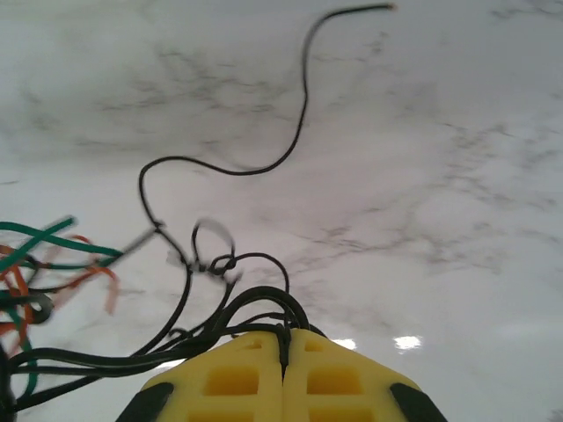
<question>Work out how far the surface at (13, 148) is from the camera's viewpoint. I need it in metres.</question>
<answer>0.244</answer>
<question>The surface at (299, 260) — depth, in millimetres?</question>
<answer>231</answer>
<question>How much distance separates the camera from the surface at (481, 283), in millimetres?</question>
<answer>221</answer>
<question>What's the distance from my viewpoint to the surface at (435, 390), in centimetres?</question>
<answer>23.0</answer>
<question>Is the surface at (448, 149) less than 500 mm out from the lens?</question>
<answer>yes</answer>
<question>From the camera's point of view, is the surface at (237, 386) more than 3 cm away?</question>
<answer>yes</answer>
